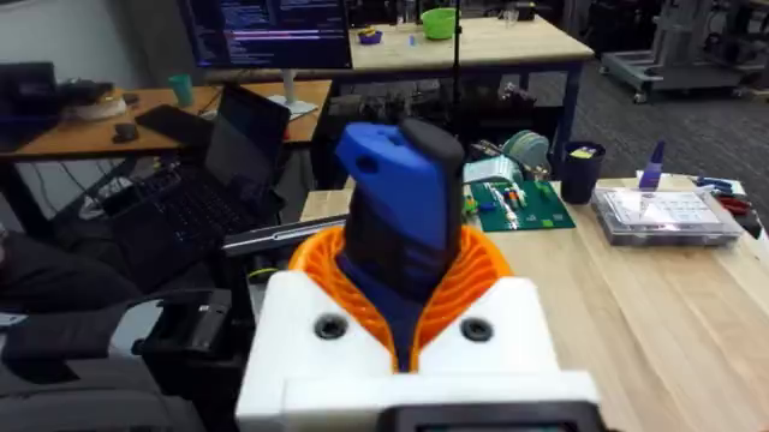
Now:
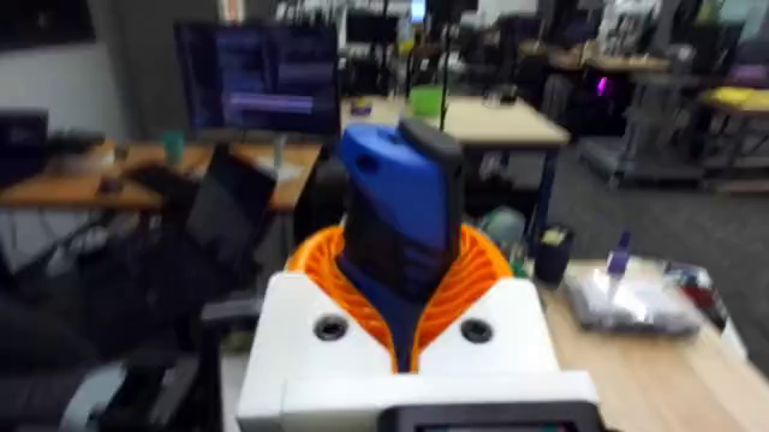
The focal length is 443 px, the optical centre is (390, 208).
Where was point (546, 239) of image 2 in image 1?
[572, 157]
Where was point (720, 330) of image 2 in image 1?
[755, 238]
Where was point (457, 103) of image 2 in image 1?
[471, 25]
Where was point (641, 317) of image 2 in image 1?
[674, 231]
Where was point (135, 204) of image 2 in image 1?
[152, 149]
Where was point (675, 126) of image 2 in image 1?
[709, 31]
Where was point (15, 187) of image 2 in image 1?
[34, 142]
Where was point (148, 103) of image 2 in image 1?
[152, 48]
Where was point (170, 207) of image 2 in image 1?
[186, 149]
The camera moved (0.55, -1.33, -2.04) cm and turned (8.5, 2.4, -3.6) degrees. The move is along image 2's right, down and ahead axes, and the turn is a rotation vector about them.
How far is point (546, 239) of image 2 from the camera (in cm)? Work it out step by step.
In image 1: (572, 157)
Lens distortion: small
Without the rotation = (572, 157) rotated by (-8.5, -2.4, 3.6) degrees = (551, 234)
Shift in x = 551 − 546 = 5 px, too small to triangulate
Estimated depth ≈ 86.5 cm
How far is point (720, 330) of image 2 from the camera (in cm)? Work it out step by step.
In image 1: (755, 238)
Lens distortion: small
Without the rotation = (755, 238) rotated by (-8.5, -2.4, 3.6) degrees = (729, 325)
Shift in x = 729 − 720 = 9 px, too small to triangulate
Estimated depth ≈ 120.5 cm
